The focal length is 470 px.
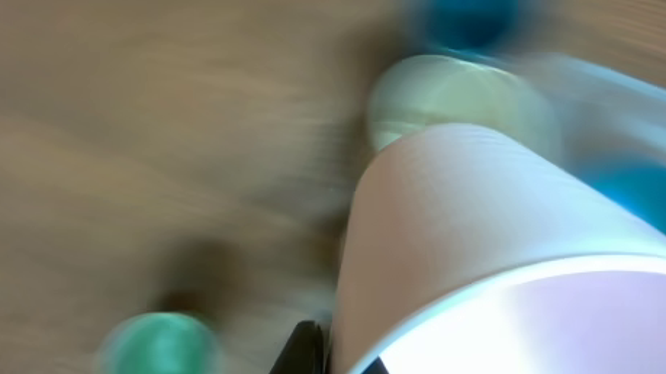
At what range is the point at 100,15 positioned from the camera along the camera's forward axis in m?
0.43

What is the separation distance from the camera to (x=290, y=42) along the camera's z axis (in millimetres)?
442

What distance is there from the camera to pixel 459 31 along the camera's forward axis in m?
0.46

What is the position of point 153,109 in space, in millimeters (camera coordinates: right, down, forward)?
(-163, -70, 425)

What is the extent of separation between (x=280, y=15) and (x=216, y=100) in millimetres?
102

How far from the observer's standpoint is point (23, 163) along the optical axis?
410mm

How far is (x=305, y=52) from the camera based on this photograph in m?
0.44

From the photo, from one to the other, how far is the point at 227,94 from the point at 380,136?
0.15 meters

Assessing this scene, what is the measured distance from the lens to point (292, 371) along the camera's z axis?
0.238 ft

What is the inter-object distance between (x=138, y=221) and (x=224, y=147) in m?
0.10

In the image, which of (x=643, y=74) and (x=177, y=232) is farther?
(x=643, y=74)

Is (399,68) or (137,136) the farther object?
(399,68)

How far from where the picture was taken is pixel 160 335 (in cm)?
38.0

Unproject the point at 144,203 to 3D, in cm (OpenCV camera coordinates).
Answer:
(-16.7, 1.5, 41.8)

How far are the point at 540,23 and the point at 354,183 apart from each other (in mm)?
250

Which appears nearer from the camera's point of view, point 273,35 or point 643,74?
point 273,35

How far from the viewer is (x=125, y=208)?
416mm

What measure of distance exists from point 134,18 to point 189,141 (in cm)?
12.6

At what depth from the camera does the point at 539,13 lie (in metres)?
0.47

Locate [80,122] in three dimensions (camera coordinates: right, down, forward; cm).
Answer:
(-22.5, -5.8, 41.8)

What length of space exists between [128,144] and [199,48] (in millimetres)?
109
